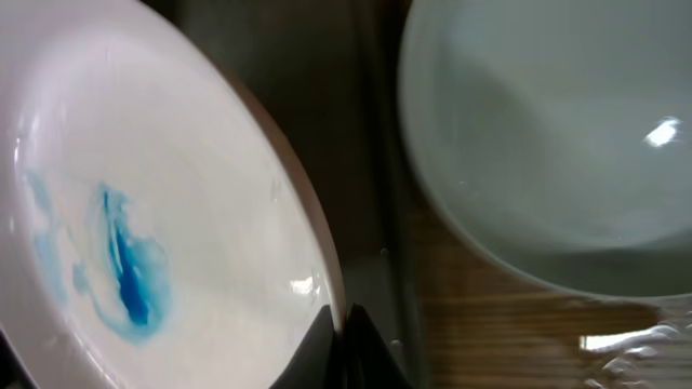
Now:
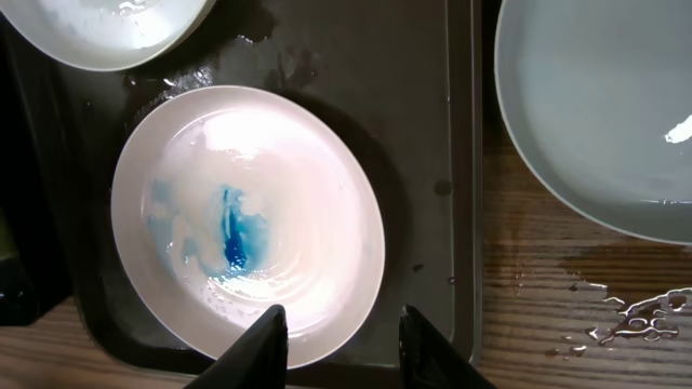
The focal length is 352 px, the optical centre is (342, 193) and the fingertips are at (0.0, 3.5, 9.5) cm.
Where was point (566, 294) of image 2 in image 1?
[521, 351]
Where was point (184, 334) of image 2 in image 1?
out of view
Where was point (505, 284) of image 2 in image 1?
[455, 344]
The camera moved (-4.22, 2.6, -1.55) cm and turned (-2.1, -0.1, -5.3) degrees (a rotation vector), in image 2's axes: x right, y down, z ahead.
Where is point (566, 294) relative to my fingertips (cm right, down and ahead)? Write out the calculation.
Match in image 1: (521, 351)
Lens distortion: small
Corrected for the turn = (521, 351) rotated by (2.1, 0.1, 5.3) degrees = (504, 351)
Shift in x = 504 - 566 = -62 px
Pixels from centre = 504 - 342 = 162 px
Depth = (focal length * move right - pixels from centre * move ahead) / shift = (352 * (-4.22) - 162 * (-1.55)) / (-62) = (-1485.44 - (-251.1)) / (-62) = -1234.34 / (-62) = 19.9 cm
Right of the camera = (x - centre x) * depth / focal length = (566 - 342) * 19.9 / 352 = 12.7 cm
Down from the camera = (y - centre y) * depth / focal length = (294 - 193) * 19.9 / 352 = 5.7 cm
From the fingertips = (right, down, depth) - fingertips = (12.7, 5.7, 19.9) - (0.0, 3.5, 9.5) = (12.7, 2.2, 10.4) cm
Between the fingers? no
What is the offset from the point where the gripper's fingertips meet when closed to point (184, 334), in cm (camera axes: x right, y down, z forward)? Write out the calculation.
Match in image 1: out of view, so can't triangulate
Estimated depth ≈ 25.6 cm
Right of the camera ≈ -11.6 cm
Down from the camera ≈ 10.4 cm
From the fingertips = (right, down, depth) - fingertips = (-11.6, 10.4, 25.6) - (0.0, 3.5, 9.5) = (-11.6, 6.9, 16.1) cm
Between the fingers? no
